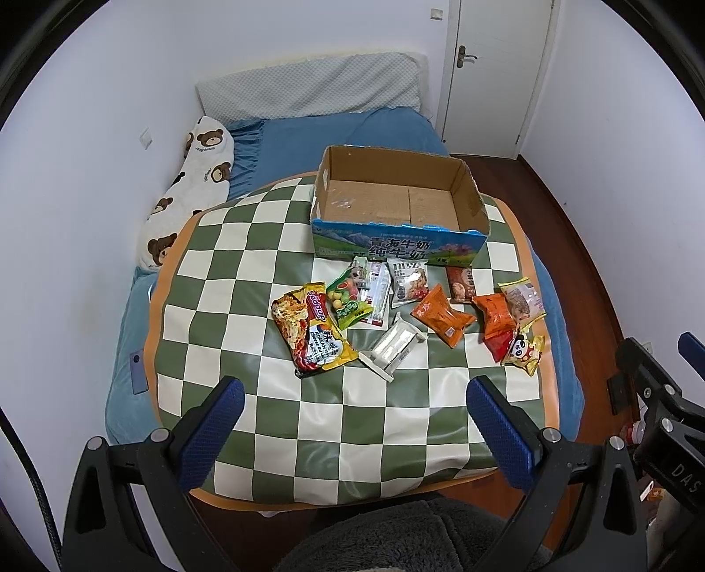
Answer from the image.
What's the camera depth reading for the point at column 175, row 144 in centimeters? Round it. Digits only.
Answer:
110
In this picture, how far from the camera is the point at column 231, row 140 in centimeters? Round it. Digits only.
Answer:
131
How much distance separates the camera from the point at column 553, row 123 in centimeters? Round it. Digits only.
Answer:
135
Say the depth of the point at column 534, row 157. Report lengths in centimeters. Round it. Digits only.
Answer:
173
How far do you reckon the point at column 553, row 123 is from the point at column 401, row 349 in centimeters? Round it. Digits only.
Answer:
223
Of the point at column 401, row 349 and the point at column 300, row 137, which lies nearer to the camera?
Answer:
point at column 401, row 349
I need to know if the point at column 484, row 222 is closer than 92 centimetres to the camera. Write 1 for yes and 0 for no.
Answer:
1
